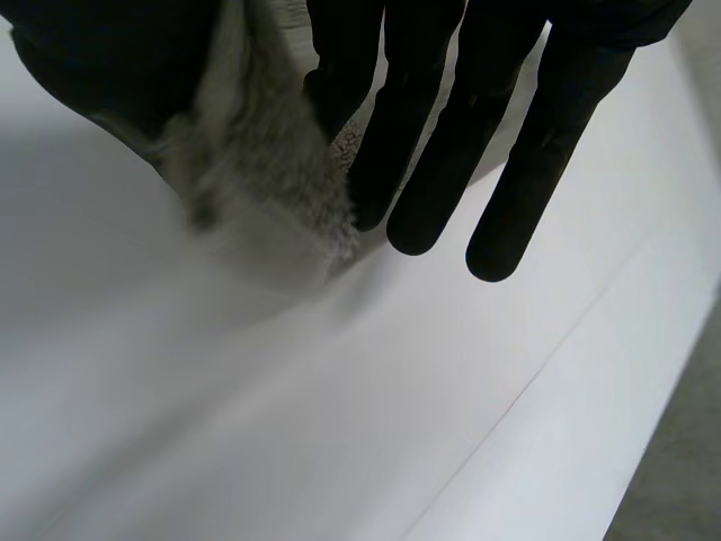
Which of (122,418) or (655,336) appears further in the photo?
(655,336)

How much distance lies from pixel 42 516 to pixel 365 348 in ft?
0.428

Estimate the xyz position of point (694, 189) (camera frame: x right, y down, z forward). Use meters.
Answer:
(0.392, -0.089, 0.510)

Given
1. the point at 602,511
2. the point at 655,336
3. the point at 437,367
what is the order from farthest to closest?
1. the point at 655,336
2. the point at 602,511
3. the point at 437,367

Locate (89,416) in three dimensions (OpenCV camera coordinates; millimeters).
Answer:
(-88, 50, 146)

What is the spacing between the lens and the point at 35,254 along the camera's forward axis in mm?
143

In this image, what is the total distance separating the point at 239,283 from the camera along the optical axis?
0.179 m

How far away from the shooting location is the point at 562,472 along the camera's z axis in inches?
11.00

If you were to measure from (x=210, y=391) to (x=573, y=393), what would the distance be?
244 mm

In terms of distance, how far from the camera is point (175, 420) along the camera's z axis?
161 mm

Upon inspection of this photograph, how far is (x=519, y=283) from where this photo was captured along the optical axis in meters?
0.281

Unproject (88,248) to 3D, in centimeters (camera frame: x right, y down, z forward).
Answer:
(-9.2, -0.6, 15.1)

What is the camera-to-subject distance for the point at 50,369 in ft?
0.465

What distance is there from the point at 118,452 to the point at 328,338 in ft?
0.294

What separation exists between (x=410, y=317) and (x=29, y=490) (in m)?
0.163

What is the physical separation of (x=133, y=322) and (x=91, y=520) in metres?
0.065

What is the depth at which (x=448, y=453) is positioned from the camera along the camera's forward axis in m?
0.229

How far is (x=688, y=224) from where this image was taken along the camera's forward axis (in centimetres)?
47.6

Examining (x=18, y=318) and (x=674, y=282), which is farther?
(x=674, y=282)

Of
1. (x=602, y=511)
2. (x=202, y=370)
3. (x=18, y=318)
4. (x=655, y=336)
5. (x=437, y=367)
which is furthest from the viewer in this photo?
(x=655, y=336)

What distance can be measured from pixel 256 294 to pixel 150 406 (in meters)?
0.056

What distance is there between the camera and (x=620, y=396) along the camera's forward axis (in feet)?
1.093

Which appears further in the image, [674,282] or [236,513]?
[674,282]
